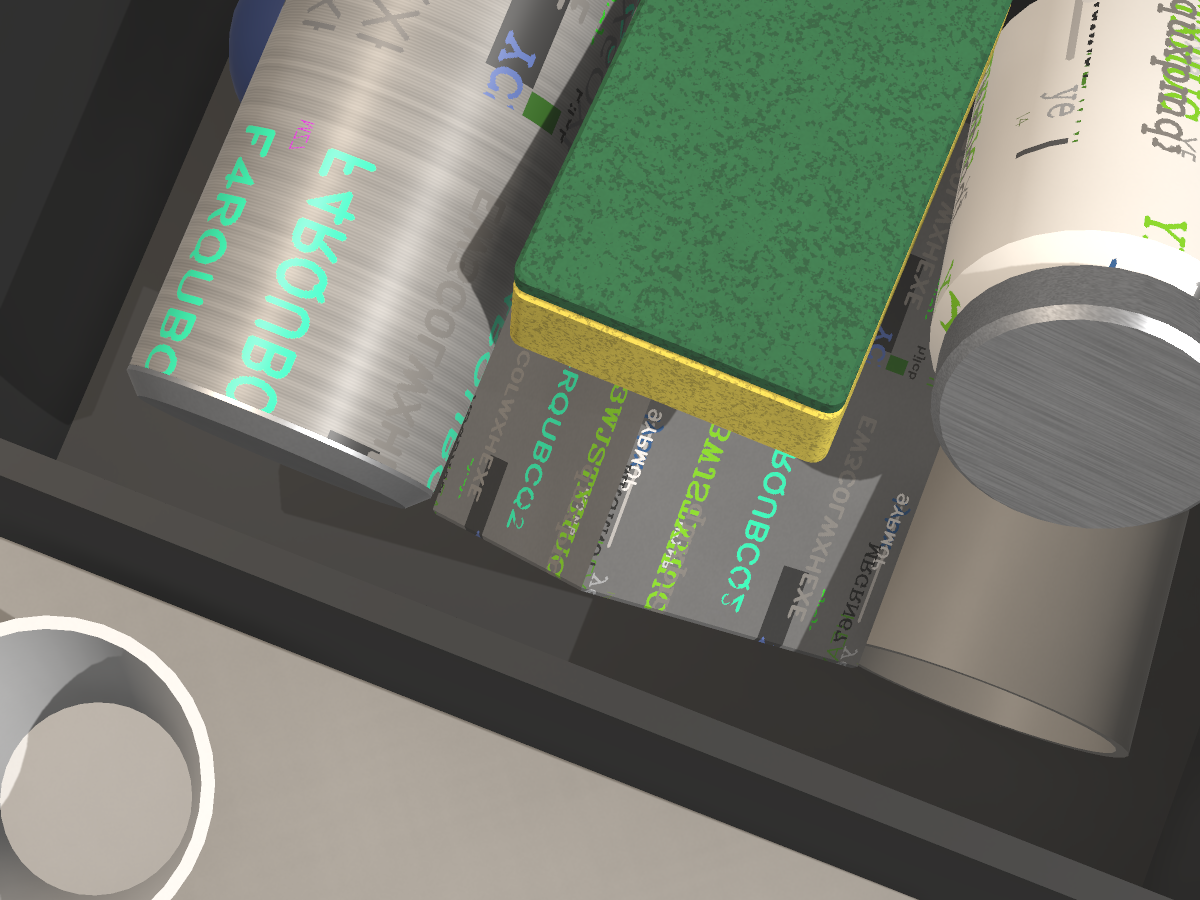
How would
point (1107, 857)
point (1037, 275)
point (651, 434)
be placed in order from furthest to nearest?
point (1107, 857) → point (651, 434) → point (1037, 275)

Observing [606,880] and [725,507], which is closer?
[725,507]

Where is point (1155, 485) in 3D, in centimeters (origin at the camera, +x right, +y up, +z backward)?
(10.8, -0.7, -56.8)

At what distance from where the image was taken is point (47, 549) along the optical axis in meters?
0.696

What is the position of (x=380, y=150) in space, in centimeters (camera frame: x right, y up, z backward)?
(-4.2, 5.7, -55.8)

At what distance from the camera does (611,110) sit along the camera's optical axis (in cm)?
56.2

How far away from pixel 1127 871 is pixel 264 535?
0.748ft

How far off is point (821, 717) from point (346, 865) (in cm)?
12.2

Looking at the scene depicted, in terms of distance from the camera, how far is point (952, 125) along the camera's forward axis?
566mm

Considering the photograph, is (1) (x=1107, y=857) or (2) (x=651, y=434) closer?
(2) (x=651, y=434)

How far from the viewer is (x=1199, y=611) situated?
723 millimetres

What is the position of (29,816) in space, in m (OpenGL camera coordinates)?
(-0.139, -0.090, -0.711)

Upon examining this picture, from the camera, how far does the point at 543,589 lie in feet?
2.369

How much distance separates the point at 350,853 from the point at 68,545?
120mm

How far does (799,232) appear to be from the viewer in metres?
0.555

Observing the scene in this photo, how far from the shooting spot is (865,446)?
64.6cm

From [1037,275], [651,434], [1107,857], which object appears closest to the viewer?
[1037,275]

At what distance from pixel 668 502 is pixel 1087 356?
11.0cm

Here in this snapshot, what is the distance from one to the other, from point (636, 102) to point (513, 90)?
24mm

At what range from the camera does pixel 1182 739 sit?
71.8 centimetres

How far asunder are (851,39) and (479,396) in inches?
5.36

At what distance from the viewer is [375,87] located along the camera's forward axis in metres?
0.559

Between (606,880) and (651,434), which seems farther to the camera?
(606,880)
